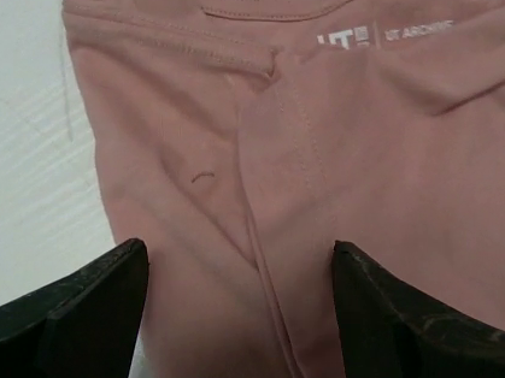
is the pink cloth located at [428, 100] more right than the gripper fingers
Yes or no? -> Yes.
I need the approach-axis distance from the fingertips to the pink cloth located at [428, 100]. -> Close to 4.7 cm.
